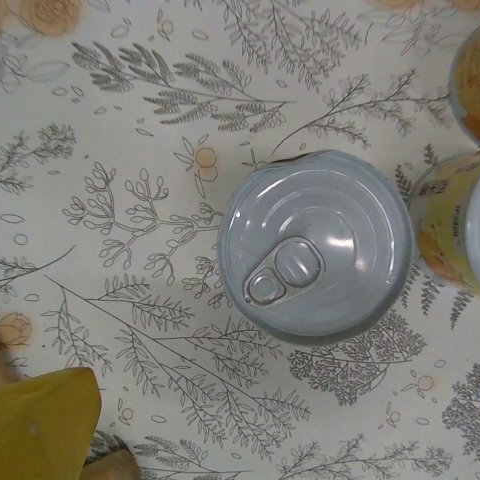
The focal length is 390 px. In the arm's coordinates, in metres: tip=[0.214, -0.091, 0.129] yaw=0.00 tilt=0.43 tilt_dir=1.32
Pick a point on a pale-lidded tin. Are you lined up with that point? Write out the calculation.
Pale-lidded tin: at (315, 247)
Spot straight below the gripper: (275, 325)
Gap right in the picture ≈ 0.016 m
Gap up in the picture ≈ 0.029 m
Picture right, in the arm's axes = (cos(yaw), sin(yaw)) = (cos(0.00), sin(0.00)) = (1.000, 0.000)
Picture up, in the arm's axes = (-sin(yaw), cos(yaw)) = (0.000, 1.000)
Move = gap right × picture right + gap up × picture up = 0.016 × (1.000, 0.000) + 0.029 × (0.000, 1.000) = (0.016, 0.029) m
New position = tip + move = (0.214, -0.091) + (0.016, 0.029) = (0.230, -0.062) m
Distance to move = √(0.016² + 0.029²) = 0.033 m
Lined up (within 0.02 m)? 0.033 ≥ 0.02, so no
